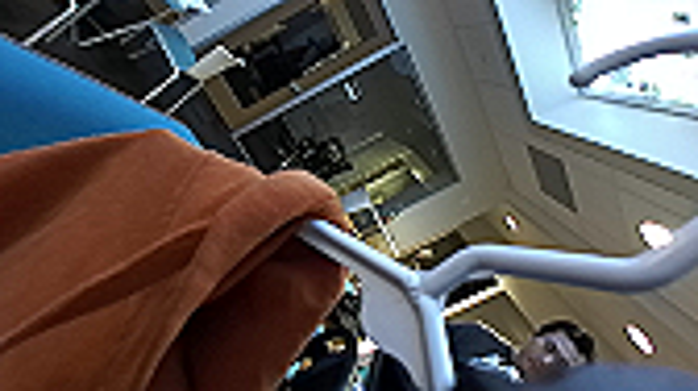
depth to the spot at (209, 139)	3.12 meters
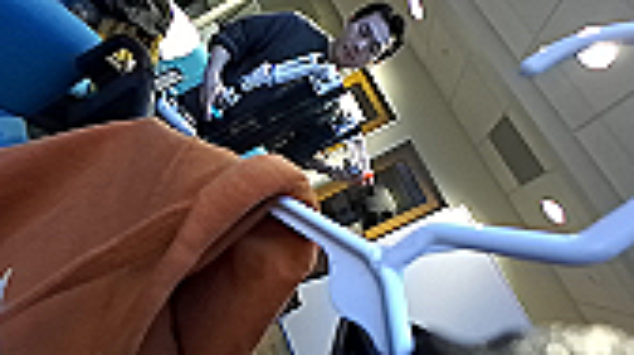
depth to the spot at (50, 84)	0.87 meters
